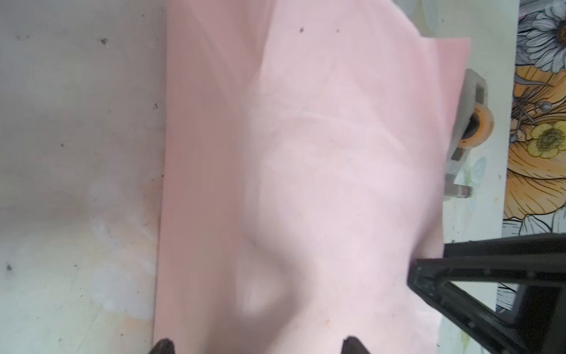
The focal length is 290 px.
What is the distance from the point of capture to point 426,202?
0.507 ft

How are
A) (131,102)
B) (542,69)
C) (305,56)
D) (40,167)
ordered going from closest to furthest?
(305,56)
(40,167)
(131,102)
(542,69)

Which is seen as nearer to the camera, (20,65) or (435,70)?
(20,65)

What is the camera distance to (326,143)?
0.100m

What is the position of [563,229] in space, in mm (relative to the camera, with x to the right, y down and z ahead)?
(475, 85, 535)

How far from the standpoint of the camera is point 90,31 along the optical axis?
0.125 metres

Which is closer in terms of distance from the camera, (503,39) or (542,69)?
(503,39)

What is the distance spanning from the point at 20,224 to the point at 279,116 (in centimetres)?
11.3

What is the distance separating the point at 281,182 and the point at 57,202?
0.100 meters

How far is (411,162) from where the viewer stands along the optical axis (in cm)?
13.7

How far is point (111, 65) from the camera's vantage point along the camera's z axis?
0.428 ft

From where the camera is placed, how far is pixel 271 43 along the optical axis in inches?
3.28

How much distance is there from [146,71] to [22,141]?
60mm

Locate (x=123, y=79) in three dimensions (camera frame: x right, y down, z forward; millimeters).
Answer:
(-76, -43, 134)

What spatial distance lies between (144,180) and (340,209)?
9.6 centimetres

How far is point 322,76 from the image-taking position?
0.096 m

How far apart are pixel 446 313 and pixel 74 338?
179mm

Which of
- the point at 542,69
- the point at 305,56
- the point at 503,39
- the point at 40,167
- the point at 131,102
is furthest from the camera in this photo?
the point at 542,69

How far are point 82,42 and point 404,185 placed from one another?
0.154 metres

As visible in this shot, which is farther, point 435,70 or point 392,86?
point 435,70

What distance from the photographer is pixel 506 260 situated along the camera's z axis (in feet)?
0.466

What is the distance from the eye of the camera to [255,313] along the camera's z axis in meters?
0.091

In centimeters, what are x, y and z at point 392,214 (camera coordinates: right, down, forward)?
(4.8, 1.6, 13.3)
